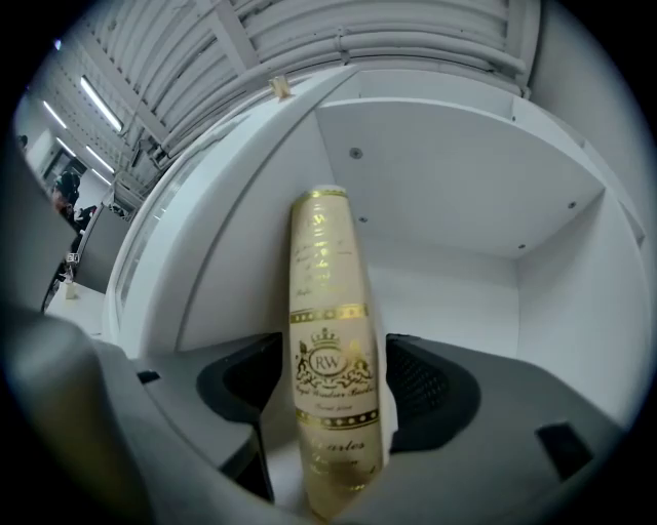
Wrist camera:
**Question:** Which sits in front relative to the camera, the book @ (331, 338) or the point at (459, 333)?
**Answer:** book @ (331, 338)

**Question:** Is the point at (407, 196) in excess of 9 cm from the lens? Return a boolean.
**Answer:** true

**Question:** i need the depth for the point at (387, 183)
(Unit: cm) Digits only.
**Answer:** 18.4

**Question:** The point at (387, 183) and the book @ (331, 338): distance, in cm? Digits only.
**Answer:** 19.7

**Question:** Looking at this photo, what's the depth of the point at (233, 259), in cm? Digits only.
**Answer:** 9.2

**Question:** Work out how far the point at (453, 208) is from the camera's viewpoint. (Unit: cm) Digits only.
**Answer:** 18.0

